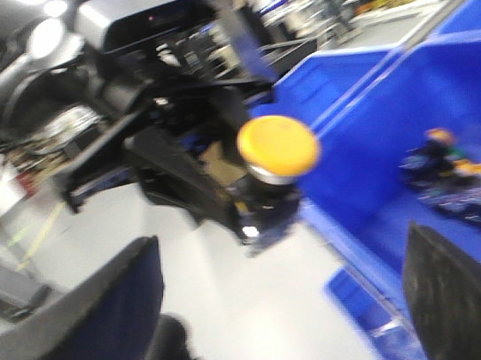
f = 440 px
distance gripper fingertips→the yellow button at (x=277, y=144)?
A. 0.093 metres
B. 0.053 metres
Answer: A. 0.093 metres
